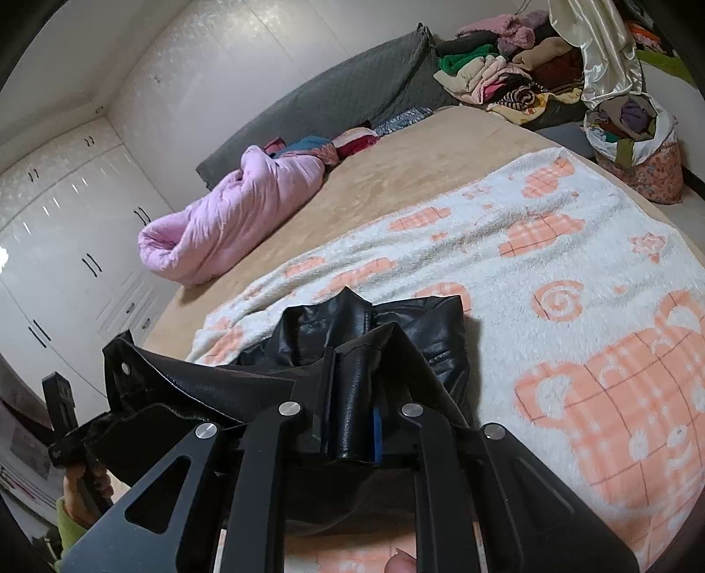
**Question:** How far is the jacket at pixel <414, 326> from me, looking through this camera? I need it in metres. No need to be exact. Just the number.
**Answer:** 0.29

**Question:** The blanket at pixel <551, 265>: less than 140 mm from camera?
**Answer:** Nope

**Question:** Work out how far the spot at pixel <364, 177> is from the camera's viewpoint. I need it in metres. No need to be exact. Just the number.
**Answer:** 0.99

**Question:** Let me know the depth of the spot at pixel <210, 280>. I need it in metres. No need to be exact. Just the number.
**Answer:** 1.12

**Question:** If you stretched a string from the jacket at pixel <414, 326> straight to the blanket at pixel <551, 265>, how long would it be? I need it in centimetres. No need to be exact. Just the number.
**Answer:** 20

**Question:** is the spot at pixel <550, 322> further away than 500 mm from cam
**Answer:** Nope

